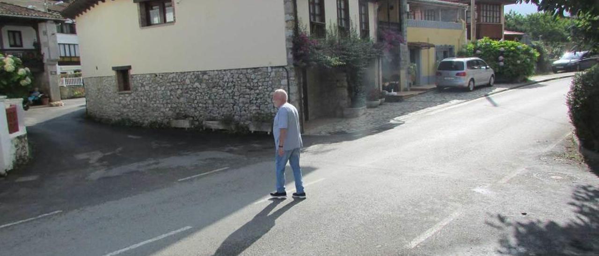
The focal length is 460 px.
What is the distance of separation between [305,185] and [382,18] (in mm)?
17292

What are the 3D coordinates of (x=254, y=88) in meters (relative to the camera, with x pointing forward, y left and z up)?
(14.90, 1.47, 1.31)

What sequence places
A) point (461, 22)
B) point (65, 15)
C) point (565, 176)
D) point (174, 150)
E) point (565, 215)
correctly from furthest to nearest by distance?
point (461, 22)
point (65, 15)
point (174, 150)
point (565, 176)
point (565, 215)

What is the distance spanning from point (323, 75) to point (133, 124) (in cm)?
797

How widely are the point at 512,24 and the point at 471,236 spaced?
52679 mm

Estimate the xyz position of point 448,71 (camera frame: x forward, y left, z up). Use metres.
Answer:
(22.25, -7.26, 2.75)

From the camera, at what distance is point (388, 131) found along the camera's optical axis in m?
13.3

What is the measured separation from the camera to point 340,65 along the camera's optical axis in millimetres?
15906

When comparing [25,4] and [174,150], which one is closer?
[174,150]

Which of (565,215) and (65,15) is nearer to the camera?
(565,215)

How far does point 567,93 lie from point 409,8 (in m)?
18.4

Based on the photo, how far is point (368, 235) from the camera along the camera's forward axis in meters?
5.08

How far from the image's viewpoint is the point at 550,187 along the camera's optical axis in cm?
686

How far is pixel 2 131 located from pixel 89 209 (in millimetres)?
4353

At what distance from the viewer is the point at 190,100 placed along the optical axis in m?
16.6

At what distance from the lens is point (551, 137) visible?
35.5 ft

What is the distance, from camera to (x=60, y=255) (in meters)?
4.86

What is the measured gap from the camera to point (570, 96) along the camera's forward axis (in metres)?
9.33

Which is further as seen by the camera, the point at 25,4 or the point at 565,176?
the point at 25,4

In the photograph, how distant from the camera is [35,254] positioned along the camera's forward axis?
4949mm

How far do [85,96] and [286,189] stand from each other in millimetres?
17136

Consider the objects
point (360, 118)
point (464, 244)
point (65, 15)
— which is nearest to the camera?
point (464, 244)

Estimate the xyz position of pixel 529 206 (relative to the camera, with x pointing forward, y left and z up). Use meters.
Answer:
(5.95, -2.99, -1.03)
